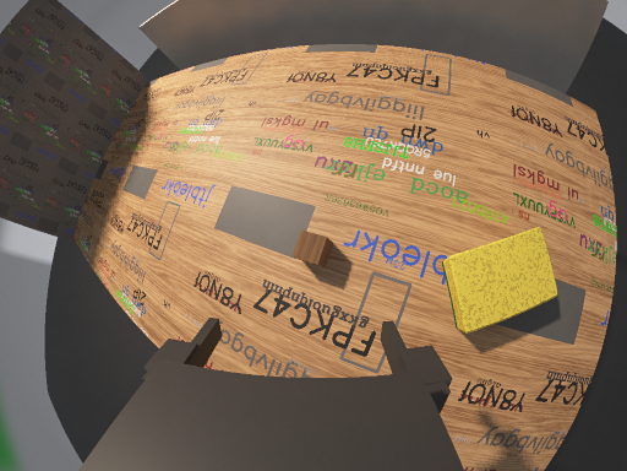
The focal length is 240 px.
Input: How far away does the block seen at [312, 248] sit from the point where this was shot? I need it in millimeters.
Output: 240 millimeters
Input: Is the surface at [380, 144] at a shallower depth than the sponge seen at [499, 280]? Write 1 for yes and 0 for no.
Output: 0
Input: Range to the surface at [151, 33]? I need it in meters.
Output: 0.511 meters
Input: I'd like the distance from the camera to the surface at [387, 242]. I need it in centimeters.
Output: 24.6 centimeters
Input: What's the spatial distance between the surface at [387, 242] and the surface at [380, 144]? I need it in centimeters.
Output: 12.2 centimeters
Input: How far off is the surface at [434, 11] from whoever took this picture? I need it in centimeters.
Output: 29.5 centimeters
